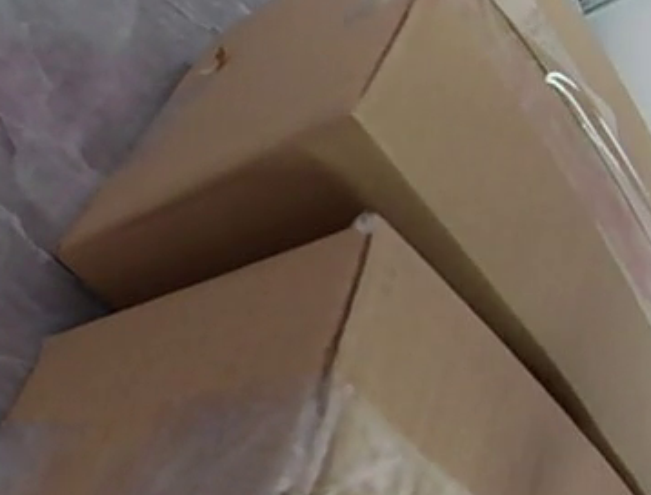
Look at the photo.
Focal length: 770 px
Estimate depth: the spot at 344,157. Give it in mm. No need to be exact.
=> 172
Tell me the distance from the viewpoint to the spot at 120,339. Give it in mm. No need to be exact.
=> 219
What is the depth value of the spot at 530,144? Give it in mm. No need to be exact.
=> 205
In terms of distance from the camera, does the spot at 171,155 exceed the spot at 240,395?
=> yes
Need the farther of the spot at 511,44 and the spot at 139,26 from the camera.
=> spot at 139,26
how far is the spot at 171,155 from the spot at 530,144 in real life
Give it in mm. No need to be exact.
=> 113
